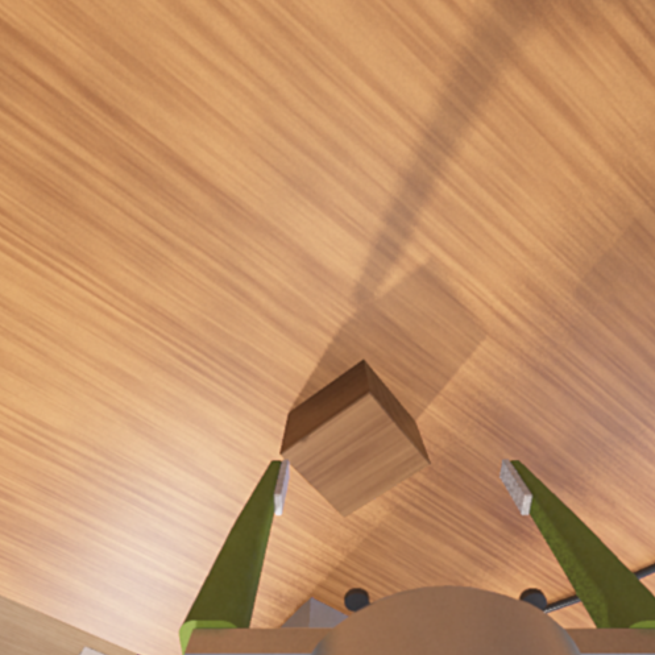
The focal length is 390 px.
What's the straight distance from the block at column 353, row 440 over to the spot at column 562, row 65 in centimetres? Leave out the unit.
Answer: 16
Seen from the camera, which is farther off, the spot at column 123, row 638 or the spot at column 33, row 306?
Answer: spot at column 123, row 638
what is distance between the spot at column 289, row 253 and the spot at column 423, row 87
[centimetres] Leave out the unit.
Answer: 8
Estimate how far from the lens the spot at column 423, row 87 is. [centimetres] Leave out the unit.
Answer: 14
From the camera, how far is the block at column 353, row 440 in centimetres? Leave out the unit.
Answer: 15
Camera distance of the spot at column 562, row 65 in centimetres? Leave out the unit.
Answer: 14
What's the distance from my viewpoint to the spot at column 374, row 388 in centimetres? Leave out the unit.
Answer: 15
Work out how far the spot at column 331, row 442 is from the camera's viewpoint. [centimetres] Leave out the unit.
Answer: 15
